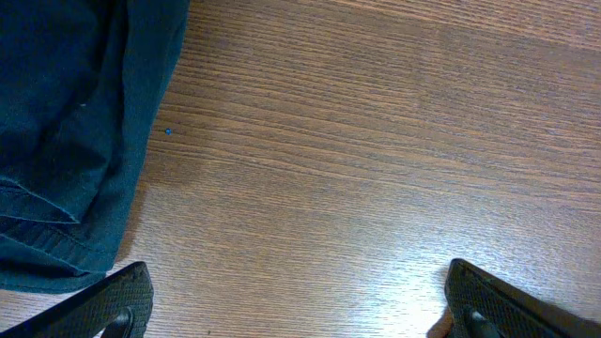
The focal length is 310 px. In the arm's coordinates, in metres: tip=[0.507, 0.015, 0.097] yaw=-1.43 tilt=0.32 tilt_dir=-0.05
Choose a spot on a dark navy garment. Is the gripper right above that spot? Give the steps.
Dark navy garment: pixel (66, 131)
Where the gripper would land: (290, 198)
Error right in the image ~ -0.101 m
Error up in the image ~ 0.044 m
Image right, in the arm's axes = (cos(yaw), sin(yaw)) = (cos(-1.43), sin(-1.43)) = (0.140, -0.990)
Image up, in the arm's axes = (-sin(yaw), cos(yaw)) = (0.990, 0.140)
Move = error right * image right + error up * image up = -0.101 * (0.140, -0.990) + 0.044 * (0.990, 0.140) = (0.029, 0.106) m
New position = tip + move = (0.507, 0.015) + (0.029, 0.106) = (0.536, 0.121) m
Length of the move = sqrt(0.029**2 + 0.106**2) = 0.110 m
Lined up (within 0.02 m)? 0.110 >= 0.02, so no
